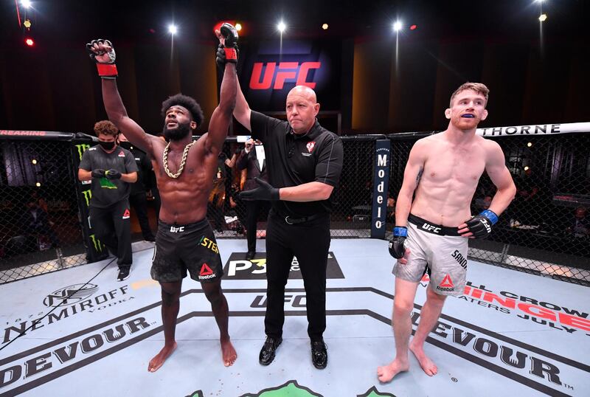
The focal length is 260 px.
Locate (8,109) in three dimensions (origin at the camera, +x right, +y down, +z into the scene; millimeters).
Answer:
(-7627, -2366, 6852)

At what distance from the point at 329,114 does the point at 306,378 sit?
659cm

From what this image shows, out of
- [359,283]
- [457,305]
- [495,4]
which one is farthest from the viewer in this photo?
[495,4]

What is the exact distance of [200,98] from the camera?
7.10 m

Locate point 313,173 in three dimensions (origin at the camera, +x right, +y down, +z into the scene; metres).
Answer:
(0.12, -0.16, 1.64)

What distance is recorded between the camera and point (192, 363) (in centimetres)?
182

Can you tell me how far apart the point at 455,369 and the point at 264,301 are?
64.4 inches

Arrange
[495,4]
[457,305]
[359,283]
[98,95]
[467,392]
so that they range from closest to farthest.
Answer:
[467,392], [457,305], [359,283], [495,4], [98,95]

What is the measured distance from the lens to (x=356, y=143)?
18.5 ft

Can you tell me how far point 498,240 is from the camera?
4207 millimetres

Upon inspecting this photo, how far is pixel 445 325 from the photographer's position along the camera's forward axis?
7.29 ft

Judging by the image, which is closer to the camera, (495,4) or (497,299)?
(497,299)

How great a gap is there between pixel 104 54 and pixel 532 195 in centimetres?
559

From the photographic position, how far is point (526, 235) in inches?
154

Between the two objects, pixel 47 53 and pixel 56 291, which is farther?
pixel 47 53

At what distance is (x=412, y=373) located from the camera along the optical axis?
173cm

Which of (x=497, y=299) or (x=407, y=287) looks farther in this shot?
(x=497, y=299)

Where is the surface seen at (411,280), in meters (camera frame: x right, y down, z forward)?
(0.74, 0.52, 1.65)

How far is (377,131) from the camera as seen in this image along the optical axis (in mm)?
7102

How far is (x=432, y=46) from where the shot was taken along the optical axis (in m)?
6.55

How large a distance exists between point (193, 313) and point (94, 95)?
25.0 ft

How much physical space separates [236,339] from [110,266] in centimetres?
240

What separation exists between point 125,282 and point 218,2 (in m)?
6.39
